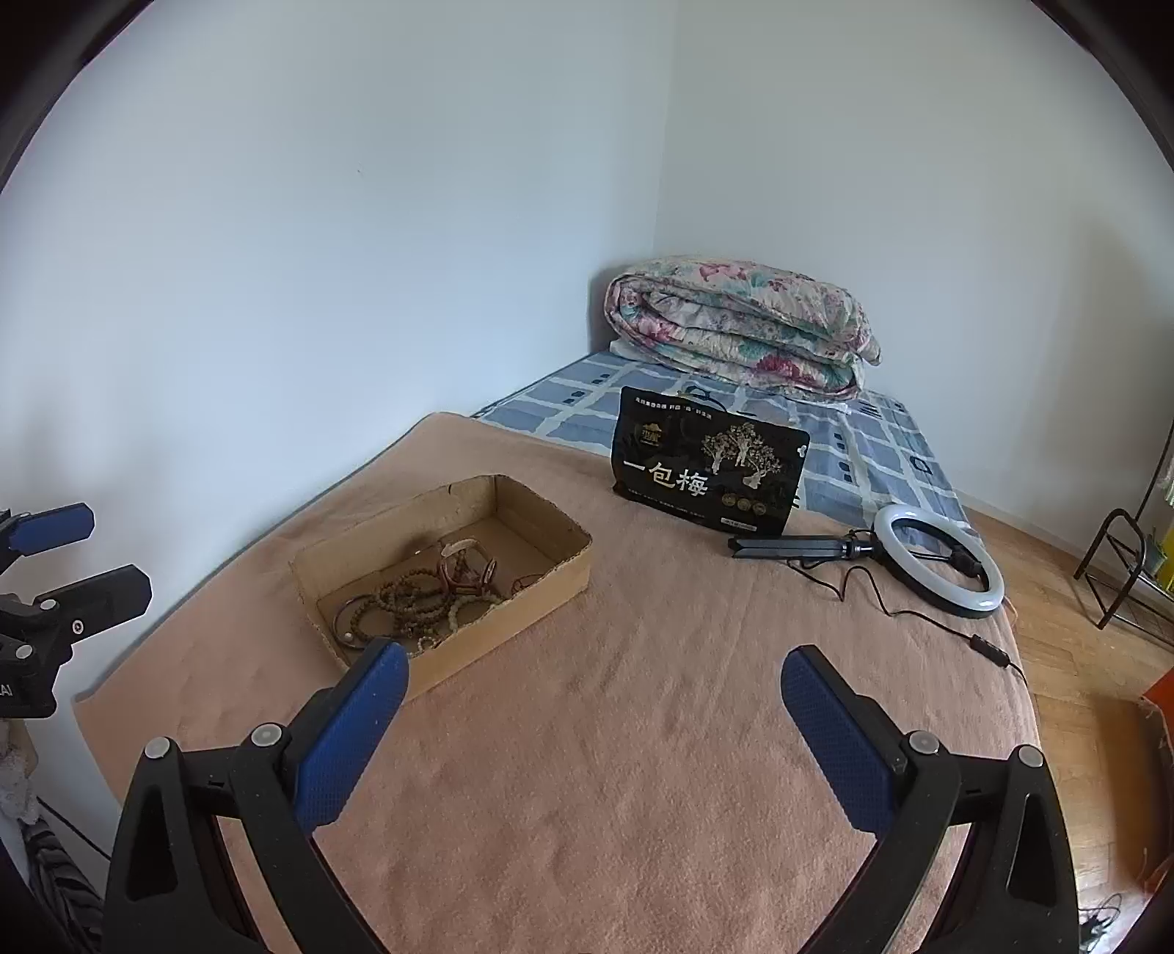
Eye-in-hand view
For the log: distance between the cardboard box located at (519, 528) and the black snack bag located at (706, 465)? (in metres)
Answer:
0.234m
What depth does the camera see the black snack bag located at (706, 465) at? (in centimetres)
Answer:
53.1cm
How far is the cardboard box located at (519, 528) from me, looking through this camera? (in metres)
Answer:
0.514m
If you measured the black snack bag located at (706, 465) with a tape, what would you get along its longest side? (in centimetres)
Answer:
23.6cm
